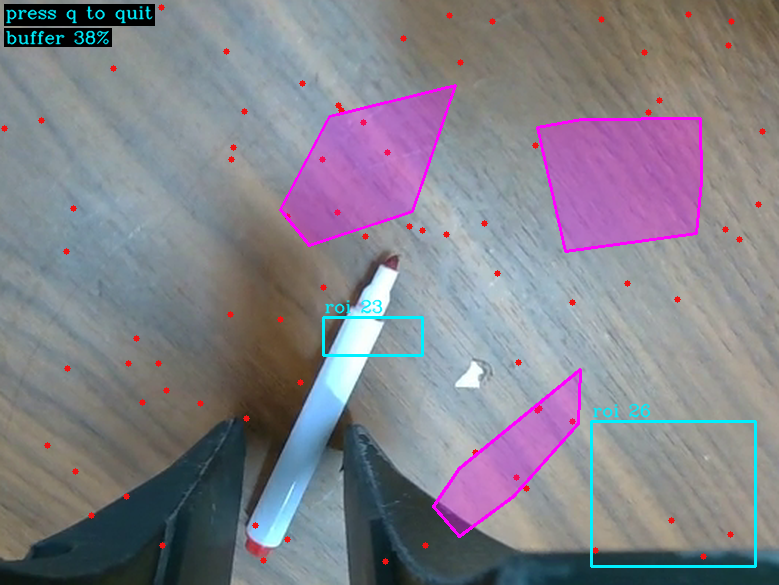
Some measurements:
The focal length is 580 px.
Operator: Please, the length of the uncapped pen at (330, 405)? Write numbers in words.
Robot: nine centimetres
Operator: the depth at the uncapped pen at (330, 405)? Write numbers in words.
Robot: fifteen centimetres
